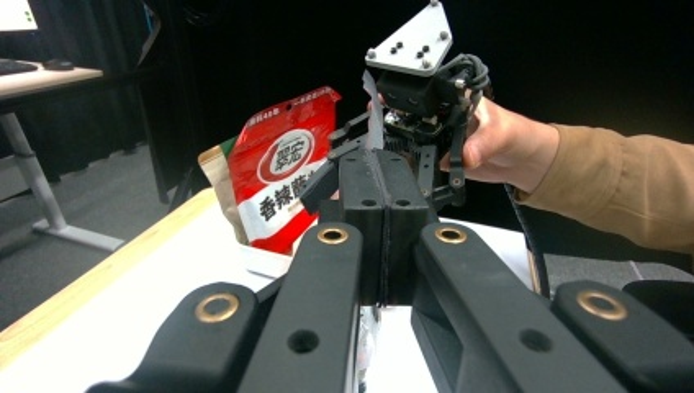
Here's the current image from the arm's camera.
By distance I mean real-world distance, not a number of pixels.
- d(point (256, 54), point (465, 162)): 111.8 centimeters
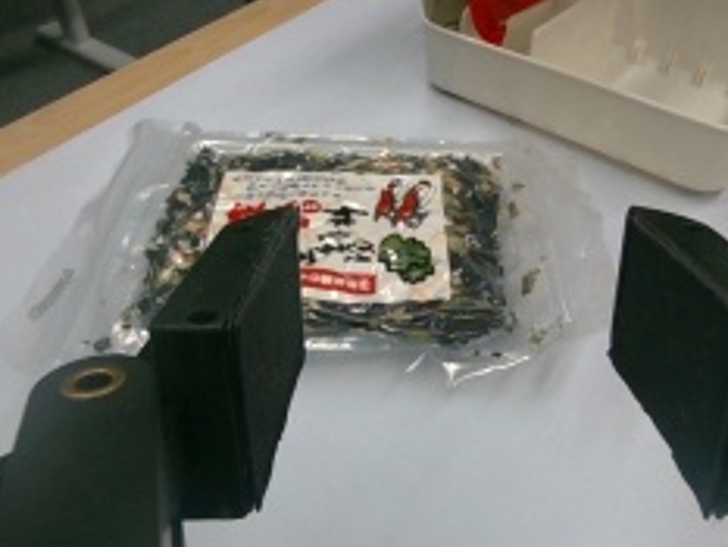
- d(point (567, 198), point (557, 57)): 13.3 centimeters
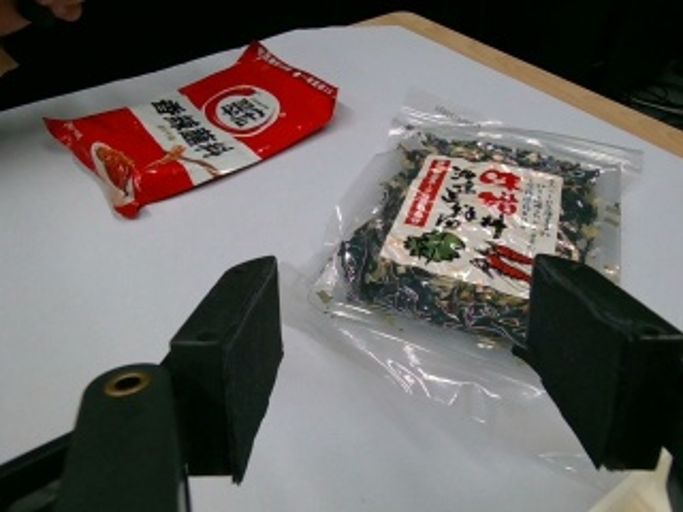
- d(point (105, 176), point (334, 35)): 33.2 centimeters
